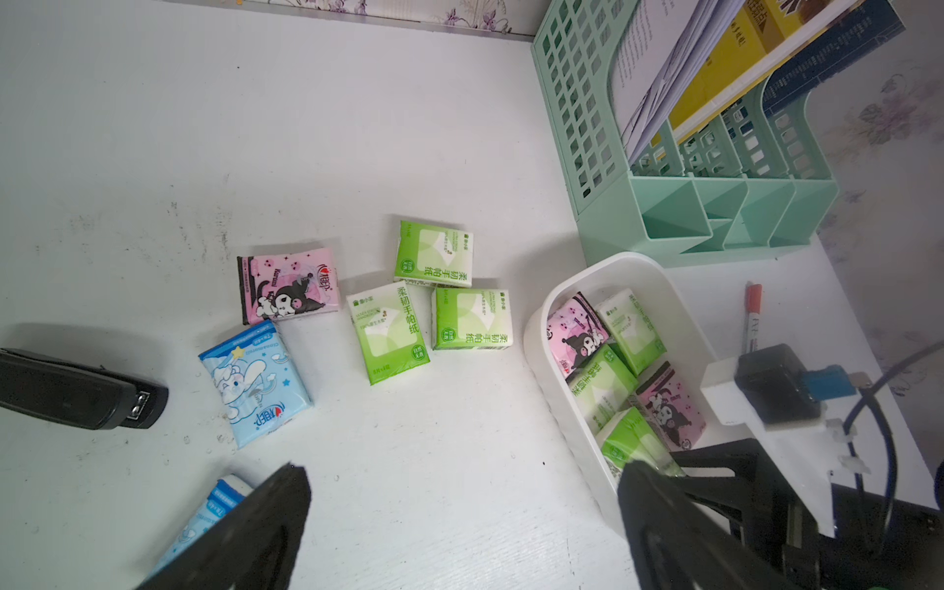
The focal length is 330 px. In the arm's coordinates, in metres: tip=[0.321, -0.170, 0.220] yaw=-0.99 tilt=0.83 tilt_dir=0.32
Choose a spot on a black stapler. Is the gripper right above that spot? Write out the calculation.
Black stapler: pixel (77, 391)
Where the gripper would land: (400, 432)
Offset right in the image ≈ -0.207 m
Offset up in the image ≈ 0.029 m
Image right, in the arm's axes = (cos(yaw), sin(yaw)) = (cos(-0.99), sin(-0.99)) = (0.549, -0.836)
Image up, in the arm's axes = (-sin(yaw), cos(yaw)) = (0.836, 0.549)
Move = offset right · image right + offset up · image up = -0.207 · (0.549, -0.836) + 0.029 · (0.836, 0.549) = (-0.089, 0.189) m
Target = tip + move = (0.321, -0.170) + (-0.089, 0.189) = (0.232, 0.019) m
Distance to move = √((-0.089)² + 0.189²) = 0.209 m
Lined up (within 0.02 m)? 0.209 ≥ 0.02, so no
